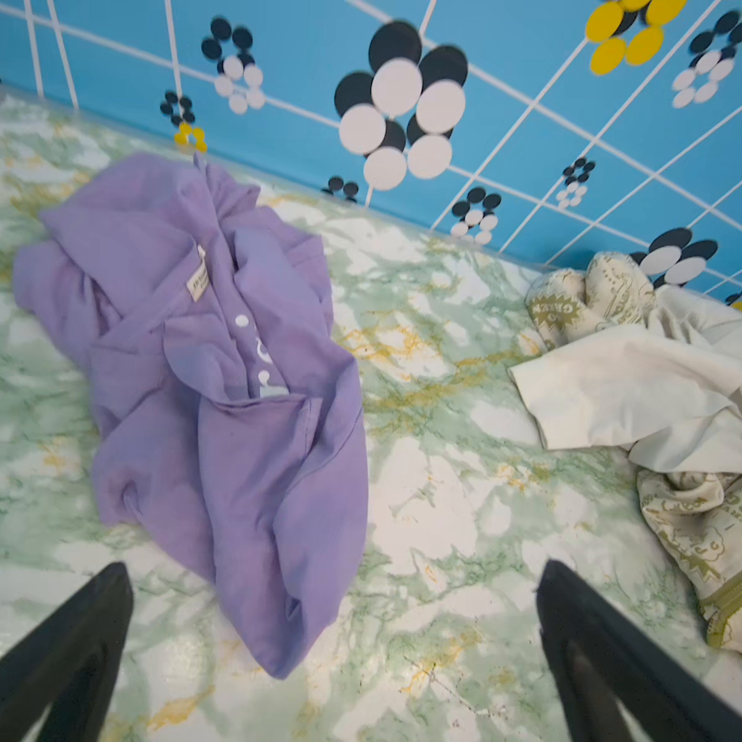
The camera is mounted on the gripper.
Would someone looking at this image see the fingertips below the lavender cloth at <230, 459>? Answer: Yes
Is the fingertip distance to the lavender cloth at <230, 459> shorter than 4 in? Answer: No
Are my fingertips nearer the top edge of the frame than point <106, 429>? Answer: No
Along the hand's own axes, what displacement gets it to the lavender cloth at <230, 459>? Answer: Left 2.6 in; down 4.2 in; forward 6.4 in
